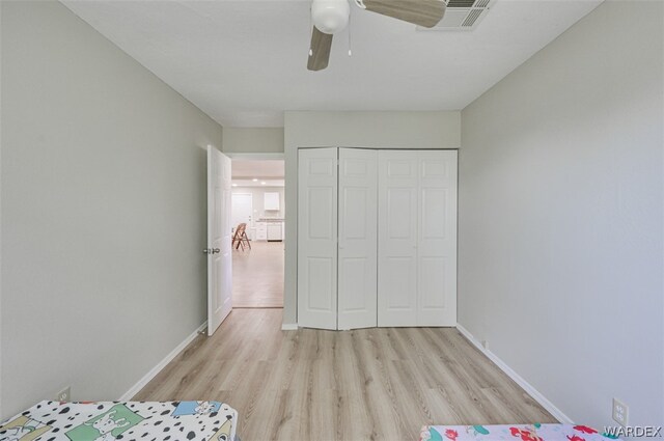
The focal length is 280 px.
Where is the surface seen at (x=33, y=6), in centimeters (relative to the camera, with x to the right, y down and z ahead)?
(-146, -104, 138)

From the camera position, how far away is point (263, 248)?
9805 mm

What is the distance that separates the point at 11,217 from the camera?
129cm

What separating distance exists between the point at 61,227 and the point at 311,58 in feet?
5.35

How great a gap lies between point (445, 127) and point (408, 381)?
8.65 ft

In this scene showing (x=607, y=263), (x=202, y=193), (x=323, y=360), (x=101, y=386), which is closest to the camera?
(x=607, y=263)

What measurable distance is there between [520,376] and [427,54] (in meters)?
2.54

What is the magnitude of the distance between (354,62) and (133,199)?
1949 millimetres

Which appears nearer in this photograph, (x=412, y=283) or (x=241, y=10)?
(x=241, y=10)

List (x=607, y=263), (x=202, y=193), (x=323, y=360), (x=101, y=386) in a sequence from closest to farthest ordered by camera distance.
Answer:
1. (x=607, y=263)
2. (x=101, y=386)
3. (x=323, y=360)
4. (x=202, y=193)

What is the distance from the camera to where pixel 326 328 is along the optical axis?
10.5ft

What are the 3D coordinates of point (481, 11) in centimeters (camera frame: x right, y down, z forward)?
(84, -117, 159)

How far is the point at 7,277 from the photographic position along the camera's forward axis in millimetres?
1286

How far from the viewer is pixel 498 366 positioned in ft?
8.04

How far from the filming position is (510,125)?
7.64 ft

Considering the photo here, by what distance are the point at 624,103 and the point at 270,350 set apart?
10.1ft

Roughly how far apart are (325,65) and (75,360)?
87.4 inches

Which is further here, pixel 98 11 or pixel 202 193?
pixel 202 193

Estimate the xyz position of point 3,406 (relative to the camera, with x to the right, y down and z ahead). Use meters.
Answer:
(-1.47, 0.83, 1.27)

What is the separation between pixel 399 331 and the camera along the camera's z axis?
318cm

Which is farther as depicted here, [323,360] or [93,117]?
[323,360]

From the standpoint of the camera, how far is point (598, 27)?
1580 millimetres

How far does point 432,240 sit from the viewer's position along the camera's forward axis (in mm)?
3270
